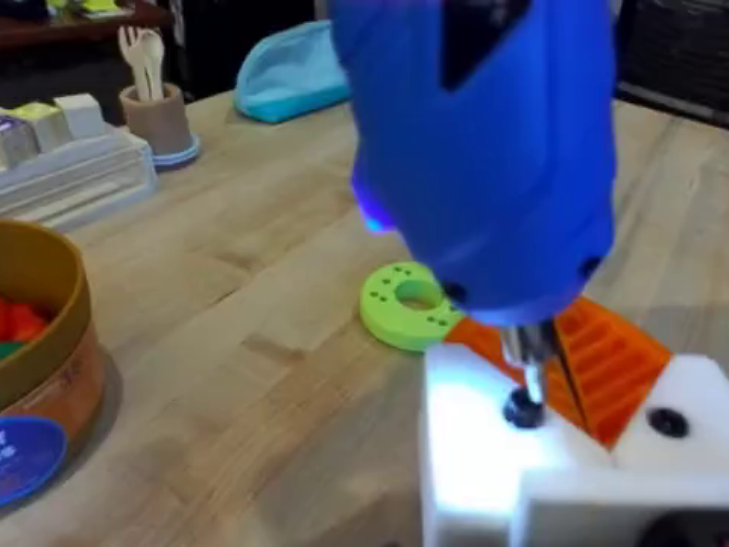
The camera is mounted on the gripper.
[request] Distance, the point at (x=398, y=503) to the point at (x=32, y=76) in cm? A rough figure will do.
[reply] 241
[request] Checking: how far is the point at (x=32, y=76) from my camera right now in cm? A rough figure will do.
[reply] 216
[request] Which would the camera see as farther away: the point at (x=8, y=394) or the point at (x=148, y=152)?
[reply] point at (x=148, y=152)
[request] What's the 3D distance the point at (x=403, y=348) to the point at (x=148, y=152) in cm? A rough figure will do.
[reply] 31
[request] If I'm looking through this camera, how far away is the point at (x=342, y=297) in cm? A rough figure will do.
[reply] 44
